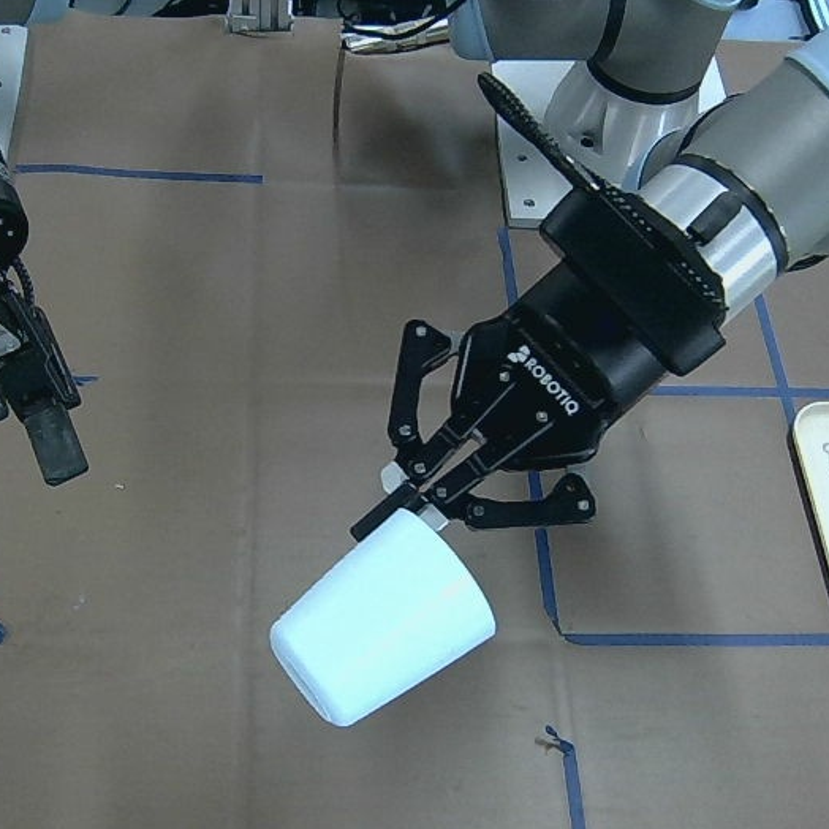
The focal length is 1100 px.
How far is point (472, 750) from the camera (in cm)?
81.5
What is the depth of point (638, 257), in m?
0.44
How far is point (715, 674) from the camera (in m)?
0.86
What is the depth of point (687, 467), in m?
0.95
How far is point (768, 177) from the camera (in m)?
0.49
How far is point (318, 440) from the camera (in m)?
0.94
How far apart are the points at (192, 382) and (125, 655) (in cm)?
25.4
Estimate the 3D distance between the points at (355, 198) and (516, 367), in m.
0.61
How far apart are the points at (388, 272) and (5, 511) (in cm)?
41.3
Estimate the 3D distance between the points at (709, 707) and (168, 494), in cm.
45.9
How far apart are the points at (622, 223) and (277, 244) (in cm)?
64.4
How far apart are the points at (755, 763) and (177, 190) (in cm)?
72.9
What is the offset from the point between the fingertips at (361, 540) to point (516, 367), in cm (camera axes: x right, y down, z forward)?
7.3, -8.1, -0.7
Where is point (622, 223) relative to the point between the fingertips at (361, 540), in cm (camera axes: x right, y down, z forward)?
10.3, -13.2, -8.3
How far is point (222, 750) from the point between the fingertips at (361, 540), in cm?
34.4
